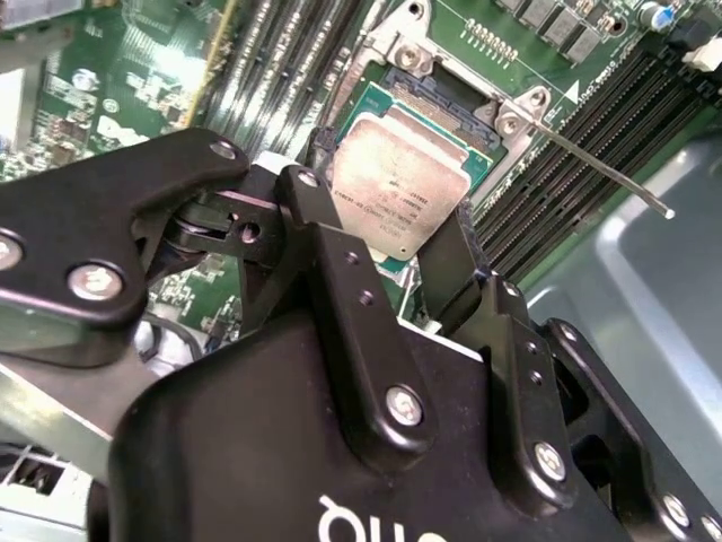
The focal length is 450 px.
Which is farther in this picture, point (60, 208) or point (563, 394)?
point (563, 394)

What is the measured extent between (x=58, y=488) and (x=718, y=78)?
327 millimetres

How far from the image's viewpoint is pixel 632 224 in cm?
19.1

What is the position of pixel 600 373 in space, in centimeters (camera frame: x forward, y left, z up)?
(11.7, -6.4, -2.7)

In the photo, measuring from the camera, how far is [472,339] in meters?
0.116

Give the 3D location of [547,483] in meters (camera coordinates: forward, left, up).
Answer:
(0.070, -0.030, -0.034)

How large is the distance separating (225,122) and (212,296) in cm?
9.6

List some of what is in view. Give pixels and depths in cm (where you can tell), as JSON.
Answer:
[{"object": "thin metal lever", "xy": [598, 168]}, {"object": "cpu", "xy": [402, 186], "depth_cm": 14.5}]

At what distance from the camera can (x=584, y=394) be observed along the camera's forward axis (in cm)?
11.4

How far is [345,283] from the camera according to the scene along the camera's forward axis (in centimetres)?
8.3

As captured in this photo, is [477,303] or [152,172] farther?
[477,303]

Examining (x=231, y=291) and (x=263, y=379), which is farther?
(x=231, y=291)

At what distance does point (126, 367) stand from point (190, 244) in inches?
1.61

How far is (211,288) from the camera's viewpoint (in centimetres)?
23.0

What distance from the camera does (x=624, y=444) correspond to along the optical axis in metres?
0.101

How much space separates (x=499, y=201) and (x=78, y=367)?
0.171 m

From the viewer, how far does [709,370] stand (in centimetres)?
13.8

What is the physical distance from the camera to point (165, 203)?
0.086 metres
